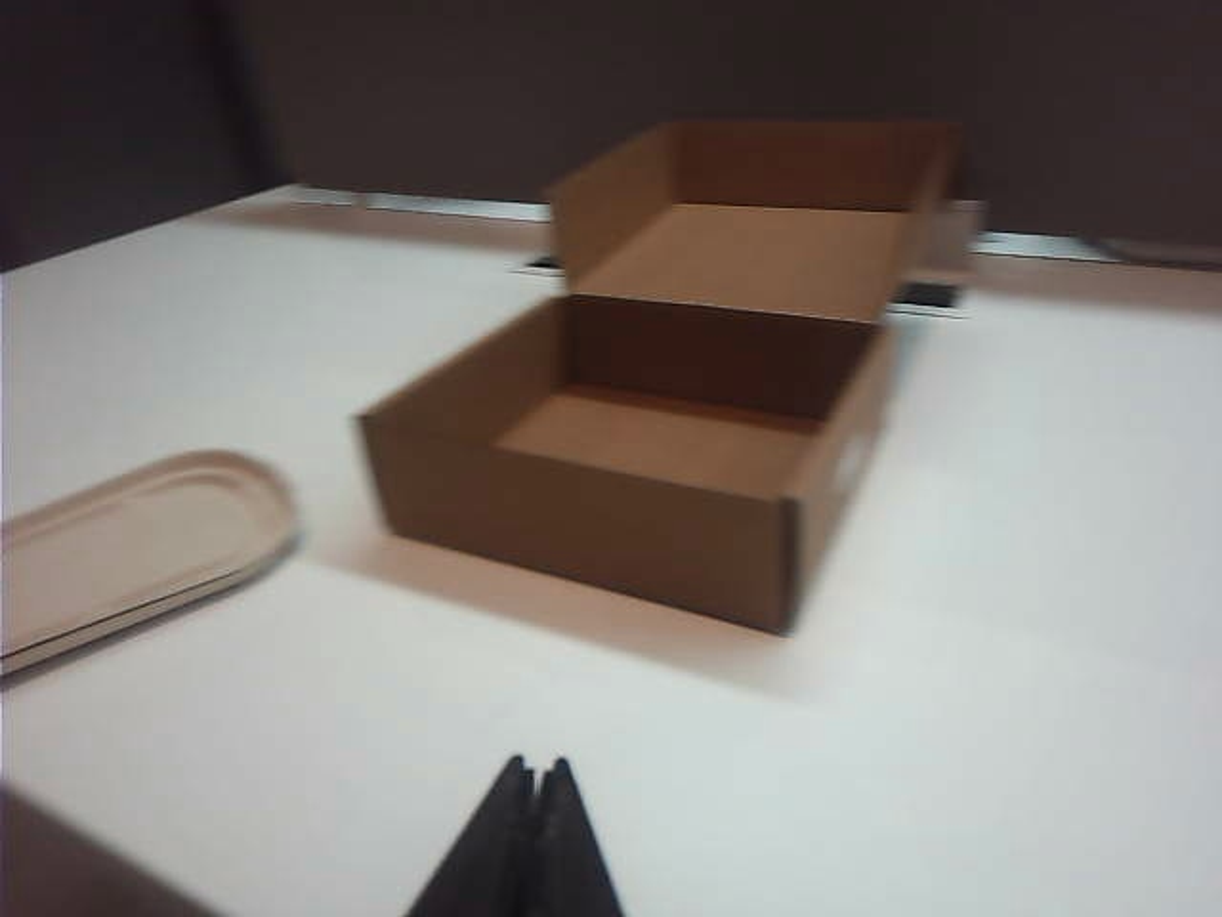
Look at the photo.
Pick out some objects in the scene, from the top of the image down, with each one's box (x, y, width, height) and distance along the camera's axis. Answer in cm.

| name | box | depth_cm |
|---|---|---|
| brown cardboard box | [361, 122, 592, 510] | 49.6 |
| beige oval tray | [0, 451, 296, 223] | 40.8 |

